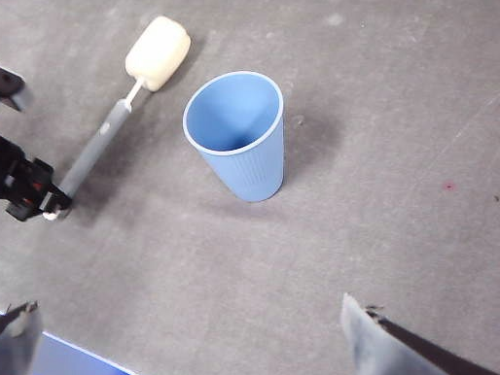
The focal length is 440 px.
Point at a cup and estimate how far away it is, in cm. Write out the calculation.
Pixel: (232, 119)
Endpoints: (232, 72), (234, 193)
Size in pixels = sqrt((234 - 232)^2 + (193 - 72)^2) = 121 px
Actual size: about 11.0 cm
Distance = focal length * actual size / size in pixels = 440 * 11.0 / 121 = 40.0 cm
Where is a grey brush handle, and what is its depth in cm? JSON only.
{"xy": [96, 145], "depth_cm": 50.4}
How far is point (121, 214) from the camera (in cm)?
48.1
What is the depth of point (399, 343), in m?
0.104
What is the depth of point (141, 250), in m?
0.455
